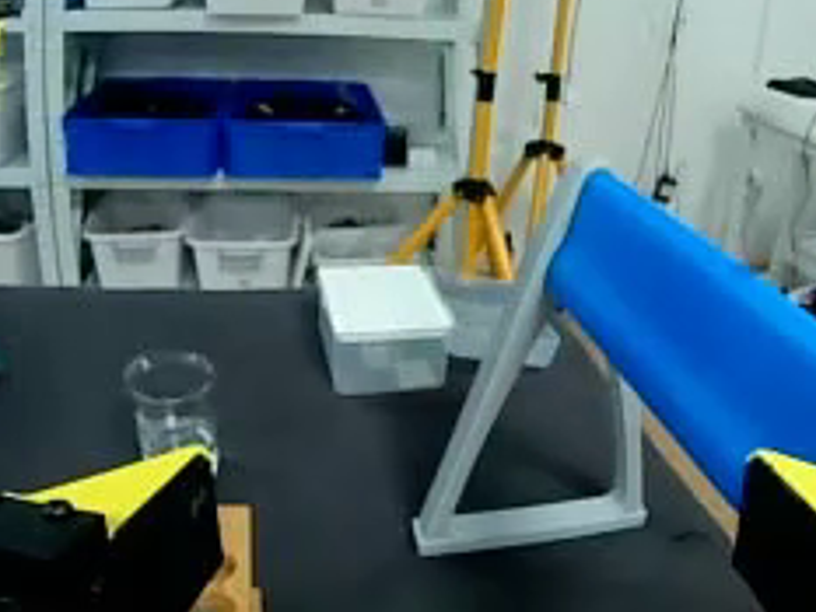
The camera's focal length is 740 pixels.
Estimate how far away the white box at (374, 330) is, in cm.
62.6
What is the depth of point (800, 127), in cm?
218.4
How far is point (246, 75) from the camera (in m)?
2.308
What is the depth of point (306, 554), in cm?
43.5
